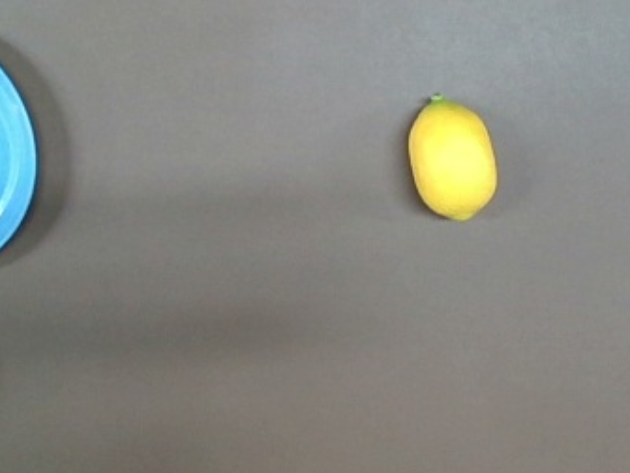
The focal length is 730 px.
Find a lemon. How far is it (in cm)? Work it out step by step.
Position in the image: (454, 167)
Edges: (439, 96), (464, 217)
Size in the image = sqrt((464 - 439)**2 + (217 - 96)**2) = 124 px
True size ~ 9.0 cm
Distance = focal length * true size / size in the image = 730 * 9.0 / 124 = 53.0 cm
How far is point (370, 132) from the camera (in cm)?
56.5
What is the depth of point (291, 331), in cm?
60.3
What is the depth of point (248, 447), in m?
0.627
